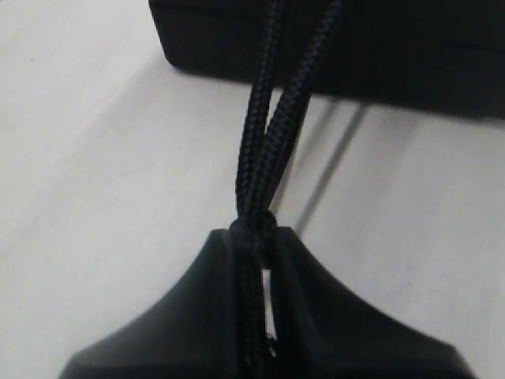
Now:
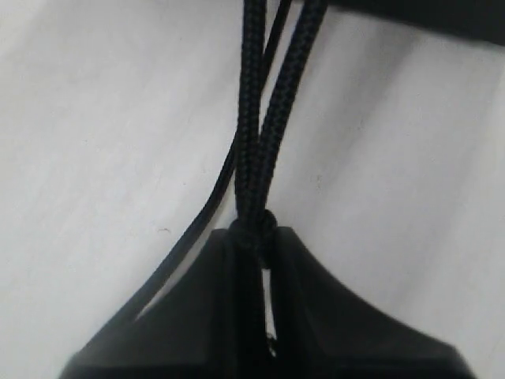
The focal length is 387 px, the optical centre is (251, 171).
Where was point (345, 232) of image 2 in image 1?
[396, 300]
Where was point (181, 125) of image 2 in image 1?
[225, 204]
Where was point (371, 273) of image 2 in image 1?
hidden
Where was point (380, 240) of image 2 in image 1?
[435, 307]
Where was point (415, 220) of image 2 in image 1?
[468, 284]
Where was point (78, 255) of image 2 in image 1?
hidden
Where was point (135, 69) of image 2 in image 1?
[185, 161]
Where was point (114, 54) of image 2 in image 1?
[168, 151]
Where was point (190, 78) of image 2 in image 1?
[233, 165]
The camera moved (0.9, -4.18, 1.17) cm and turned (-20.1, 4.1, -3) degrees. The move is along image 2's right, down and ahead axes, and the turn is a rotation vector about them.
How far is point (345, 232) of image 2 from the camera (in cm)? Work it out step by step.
Same point in image 1: (396, 300)
Lens distortion: small
Without the rotation = (396, 300) rotated by (20.1, -4.1, 3) degrees = (355, 165)
Disparity in y = 165 - 232 = -67 px
Pixels from centre = 165 - 171 = -6 px
Depth = (focal length × move down - pixels from centre × move ahead) / disparity = (387 × (-4.18) - (-6) × 1.17) / (-67) = (-1617.66 - (-7.02)) / (-67) = -1610.64 / (-67) = 24.0 cm
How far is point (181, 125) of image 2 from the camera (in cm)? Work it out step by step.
Same point in image 1: (225, 204)
Lens distortion: small
Without the rotation = (225, 204) rotated by (20.1, -4.1, 3) degrees = (197, 63)
Disparity in y = 63 - 125 = -62 px
Pixels from centre = 63 - 171 = -108 px
Depth = (focal length × move down - pixels from centre × move ahead) / disparity = (387 × (-4.18) - (-108) × 1.17) / (-62) = (-1617.66 - (-126.36)) / (-62) = -1491.3 / (-62) = 24.1 cm
